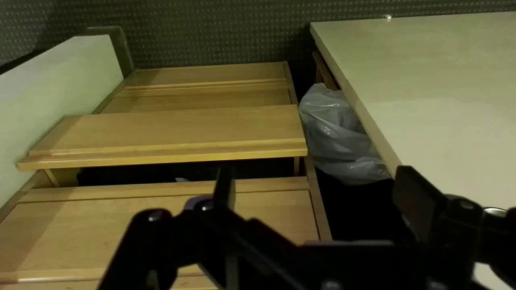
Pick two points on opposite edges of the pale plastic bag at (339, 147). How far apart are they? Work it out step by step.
Actual size ≈ 29.0 cm
Opposite edges: (307, 91), (360, 183)
Apparent size = √((360 - 307)² + (183 - 91)²) = 106 px
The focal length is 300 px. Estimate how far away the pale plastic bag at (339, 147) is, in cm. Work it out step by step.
Depth = focal length × actual size / apparent size = 300 × 29.0 / 106 = 82.1 cm
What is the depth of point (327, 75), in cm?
98.6
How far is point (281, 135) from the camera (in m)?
0.647
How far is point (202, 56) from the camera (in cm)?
121.2
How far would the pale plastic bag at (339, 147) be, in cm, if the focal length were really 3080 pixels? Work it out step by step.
Depth = focal length × actual size / apparent size = 3080 × 29.0 / 106 = 842.6 cm
